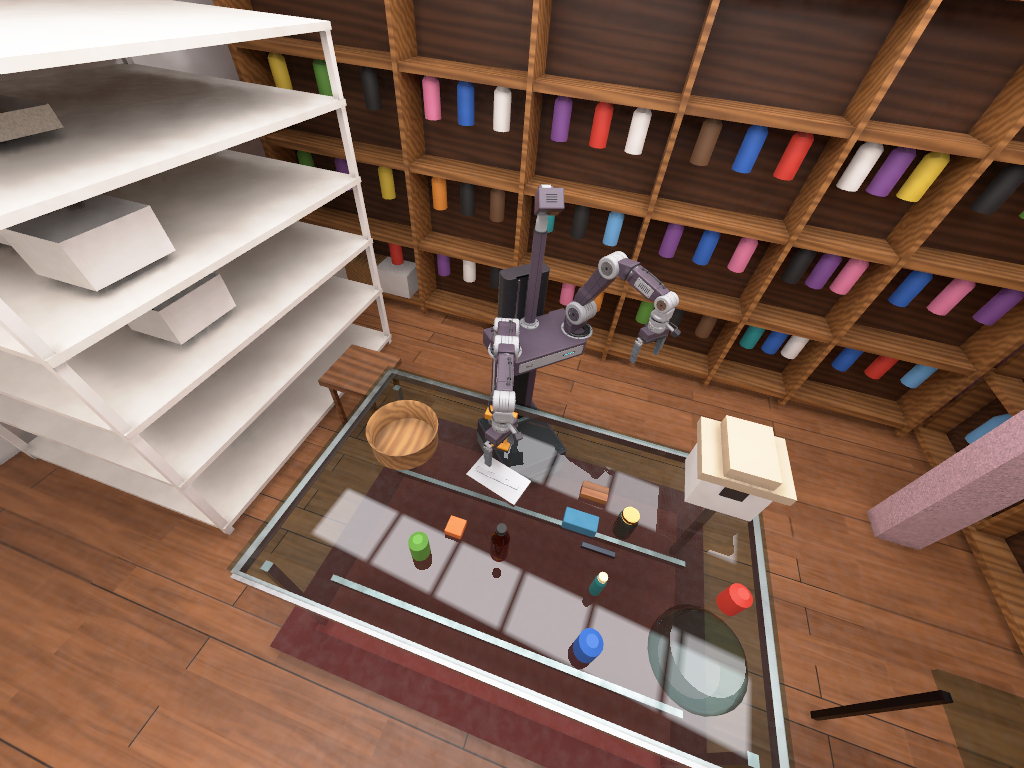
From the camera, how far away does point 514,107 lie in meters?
2.459

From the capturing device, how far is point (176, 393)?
5.373ft

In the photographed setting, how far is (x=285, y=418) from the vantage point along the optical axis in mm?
2577

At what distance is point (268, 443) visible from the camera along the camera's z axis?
8.008 feet

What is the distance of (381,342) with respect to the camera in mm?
3137

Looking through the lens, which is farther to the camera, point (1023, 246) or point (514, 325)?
point (1023, 246)

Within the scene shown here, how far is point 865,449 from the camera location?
9.251 ft

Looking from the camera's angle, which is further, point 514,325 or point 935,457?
point 935,457

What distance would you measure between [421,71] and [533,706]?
3244mm

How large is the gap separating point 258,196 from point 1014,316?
4.262 metres

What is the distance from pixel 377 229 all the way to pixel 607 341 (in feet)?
6.630

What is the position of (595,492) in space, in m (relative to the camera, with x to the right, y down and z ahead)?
(0.314, 0.408, 1.509)

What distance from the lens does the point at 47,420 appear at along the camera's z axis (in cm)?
195.0

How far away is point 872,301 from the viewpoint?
7.689 feet

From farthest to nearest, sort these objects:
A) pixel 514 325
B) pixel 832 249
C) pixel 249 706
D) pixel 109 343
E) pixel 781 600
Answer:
pixel 832 249 → pixel 781 600 → pixel 109 343 → pixel 249 706 → pixel 514 325

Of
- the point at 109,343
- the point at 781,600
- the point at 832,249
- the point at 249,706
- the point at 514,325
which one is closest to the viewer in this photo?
the point at 514,325

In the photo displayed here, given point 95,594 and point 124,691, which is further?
point 95,594

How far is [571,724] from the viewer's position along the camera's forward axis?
1670 mm

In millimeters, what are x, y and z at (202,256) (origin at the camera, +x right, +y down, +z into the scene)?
(-1282, -528, 1660)

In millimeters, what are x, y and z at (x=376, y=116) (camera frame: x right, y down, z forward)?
(-929, -1834, 2748)

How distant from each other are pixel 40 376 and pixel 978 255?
4.658m

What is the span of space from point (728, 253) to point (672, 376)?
3.238 feet

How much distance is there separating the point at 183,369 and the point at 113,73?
1.768 meters
